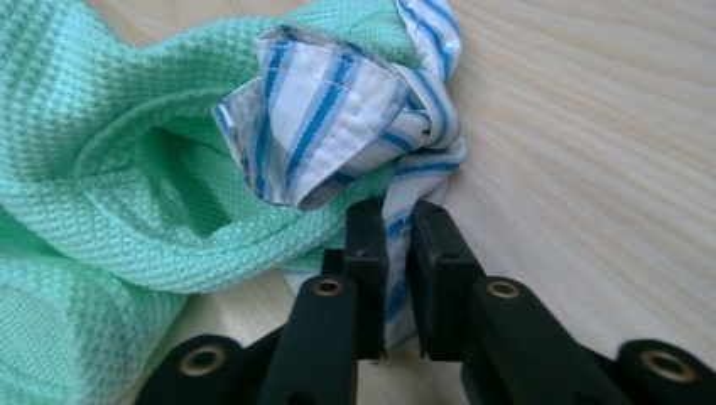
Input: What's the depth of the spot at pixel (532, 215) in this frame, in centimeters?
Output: About 11.8 centimeters from the camera.
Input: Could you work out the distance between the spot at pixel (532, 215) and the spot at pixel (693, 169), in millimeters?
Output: About 55 millimeters apart.
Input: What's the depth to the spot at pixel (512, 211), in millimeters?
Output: It's roughly 120 millimeters from the lens.
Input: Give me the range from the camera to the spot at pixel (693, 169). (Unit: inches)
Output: Looks like 4.7 inches.
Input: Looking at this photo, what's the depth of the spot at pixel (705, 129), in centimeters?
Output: Approximately 12.5 centimeters.
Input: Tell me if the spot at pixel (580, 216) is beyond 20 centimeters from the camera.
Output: no
